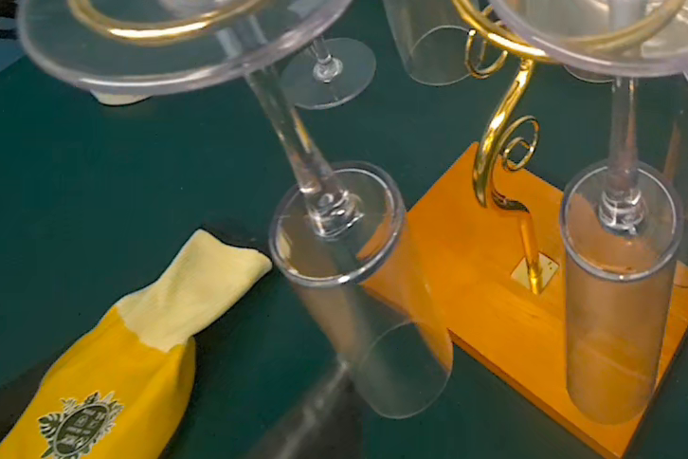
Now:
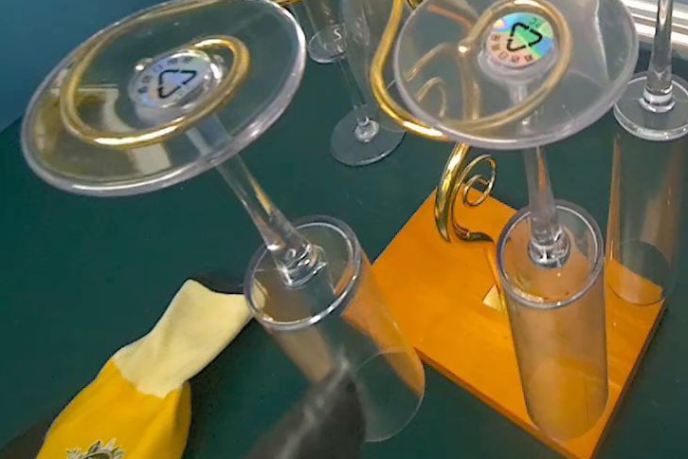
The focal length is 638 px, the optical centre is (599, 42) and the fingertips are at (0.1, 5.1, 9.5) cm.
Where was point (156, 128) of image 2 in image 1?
[182, 22]
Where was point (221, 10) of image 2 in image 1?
out of view
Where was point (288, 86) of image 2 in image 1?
out of view
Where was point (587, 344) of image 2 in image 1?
[647, 323]
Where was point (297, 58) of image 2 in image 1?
out of view
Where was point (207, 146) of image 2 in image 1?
[239, 49]
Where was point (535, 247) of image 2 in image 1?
[607, 210]
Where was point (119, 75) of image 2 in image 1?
out of view
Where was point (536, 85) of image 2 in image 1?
[654, 3]
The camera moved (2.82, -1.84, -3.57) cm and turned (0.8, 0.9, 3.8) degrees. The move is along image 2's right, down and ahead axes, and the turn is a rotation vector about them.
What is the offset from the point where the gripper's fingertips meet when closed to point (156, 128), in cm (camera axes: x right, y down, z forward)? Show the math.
In image 1: (182, 22)
Lens distortion: small, but non-square pixels can throw off triangulation
Estimated depth ≈ 17.4 cm
Right of the camera = (x - centre x) × depth / focal length = (156 - 599) × 17.4 / 638 = -12.1 cm
Down from the camera = (y - centre y) × depth / focal length = (128 - 42) × 17.4 / 638 = 2.3 cm
From the fingertips = (right, down, depth) - fingertips = (-12.1, 2.3, 17.4) - (0.1, 5.1, 9.5) = (-12.2, -2.8, 7.9) cm
Between the fingers? no
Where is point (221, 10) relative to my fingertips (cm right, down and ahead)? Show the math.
In image 1: out of view, so can't triangulate
Estimated depth ≈ 20.8 cm
Right of the camera ≈ -12.4 cm
Down from the camera ≈ -0.9 cm
From the fingertips = (right, down, depth) - fingertips = (-12.4, -0.9, 20.8) - (0.1, 5.1, 9.5) = (-12.5, -6.0, 11.3) cm
Between the fingers? no
